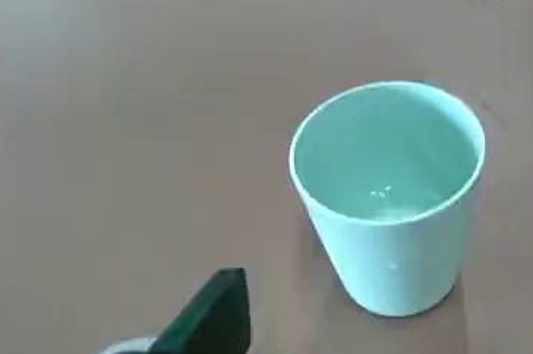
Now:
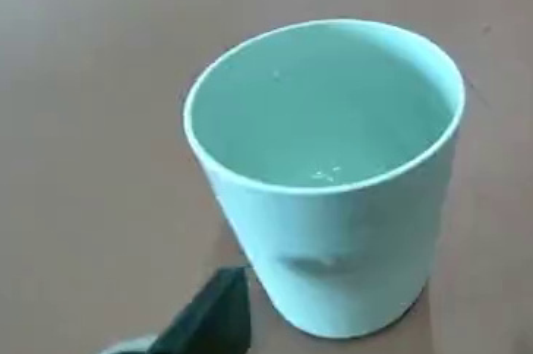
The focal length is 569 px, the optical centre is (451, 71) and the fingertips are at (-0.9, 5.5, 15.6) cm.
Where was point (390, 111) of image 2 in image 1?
[428, 147]
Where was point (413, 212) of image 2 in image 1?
[450, 233]
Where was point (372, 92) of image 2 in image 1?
[414, 134]
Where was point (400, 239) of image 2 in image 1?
[440, 250]
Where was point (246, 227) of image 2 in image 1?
[332, 241]
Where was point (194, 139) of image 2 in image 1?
[298, 182]
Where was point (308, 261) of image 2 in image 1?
[376, 265]
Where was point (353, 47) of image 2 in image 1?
[399, 102]
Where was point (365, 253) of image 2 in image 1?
[416, 261]
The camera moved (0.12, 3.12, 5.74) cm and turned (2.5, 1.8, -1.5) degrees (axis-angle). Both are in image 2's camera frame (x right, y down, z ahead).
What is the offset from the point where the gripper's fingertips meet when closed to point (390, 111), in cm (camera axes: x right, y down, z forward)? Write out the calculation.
Match in image 1: (428, 147)
Lens distortion: small
Corrected for the turn = (428, 147) rotated by (-2.5, -1.8, 1.5) degrees = (408, 172)
Disparity in y = 172 - 111 = 61 px
Pixels from centre = 172 - 71 = 101 px
Depth = (focal length × move down - pixels from centre × move ahead) / disparity = (569 × 3.12 - 101 × 5.74) / 61 = (1775.28 - 579.74) / 61 = 1195.54 / 61 = 19.6 cm
Right of the camera = (x - centre x) × depth / focal length = (390 - 451) × 19.6 / 569 = -2.1 cm
Down from the camera = (y - centre y) × depth / focal length = (111 - 71) × 19.6 / 569 = 1.4 cm
From the fingertips = (right, down, depth) - fingertips = (-2.1, 1.4, 19.6) - (-0.9, 5.5, 15.6) = (-1.2, -4.1, 4.0) cm
Between the fingers? no
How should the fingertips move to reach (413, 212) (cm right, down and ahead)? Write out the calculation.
Match in image 1: (450, 233)
Lens distortion: small
Corrected for the turn = (450, 233) rotated by (-2.5, -1.8, 1.5) degrees = (427, 260)
Disparity in y = 260 - 212 = 48 px
Pixels from centre = 260 - 71 = 189 px
Depth = (focal length × move down - pixels from centre × move ahead) / disparity = (569 × 3.12 - 189 × 5.74) / 48 = (1775.28 - 1084.86) / 48 = 690.42 / 48 = 14.4 cm
Right of the camera = (x - centre x) × depth / focal length = (413 - 451) × 14.4 / 569 = -1.0 cm
Down from the camera = (y - centre y) × depth / focal length = (212 - 71) × 14.4 / 569 = 3.6 cm
From the fingertips = (right, down, depth) - fingertips = (-1.0, 3.6, 14.4) - (-0.9, 5.5, 15.6) = (-0.1, -1.9, -1.2) cm
Between the fingers? no
